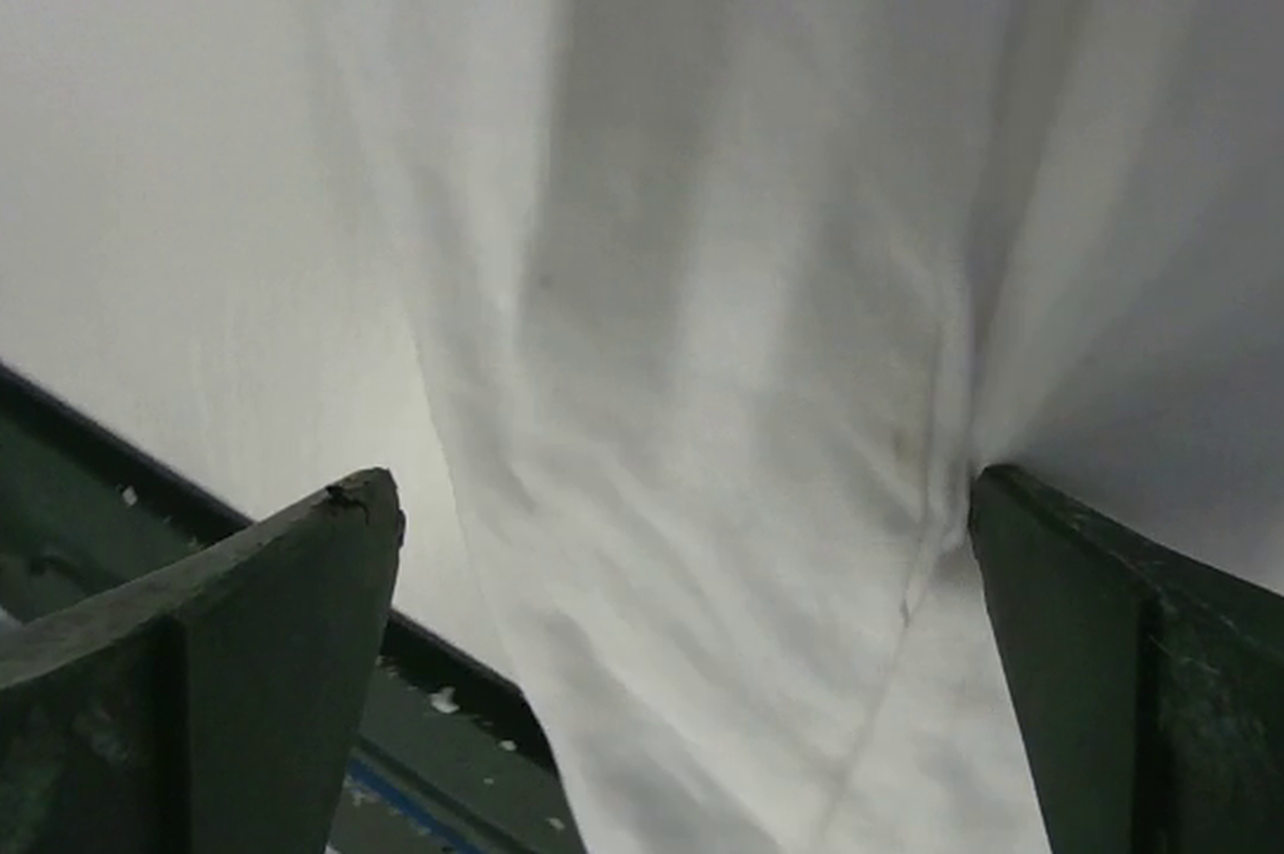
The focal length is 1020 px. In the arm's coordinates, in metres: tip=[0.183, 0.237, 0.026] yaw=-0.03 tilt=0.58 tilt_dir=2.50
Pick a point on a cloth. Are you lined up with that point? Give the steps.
Cloth: pixel (770, 333)
Where the gripper would land: (749, 417)
Error right in the image ~ 0.003 m
Error up in the image ~ 0.016 m
Image right, in the arm's axes = (cos(yaw), sin(yaw)) = (cos(-0.03), sin(-0.03)) = (1.000, -0.030)
Image up, in the arm's axes = (-sin(yaw), cos(yaw)) = (0.030, 1.000)
Move = error right * image right + error up * image up = 0.003 * (1.000, -0.030) + 0.016 * (0.030, 1.000) = (0.003, 0.016) m
Goal = tip + move = (0.183, 0.237) + (0.003, 0.016) = (0.186, 0.253) m
Length of the move = sqrt(0.003**2 + 0.016**2) = 0.016 m
Lined up (within 0.02 m)? 0.016 < 0.02, so yes
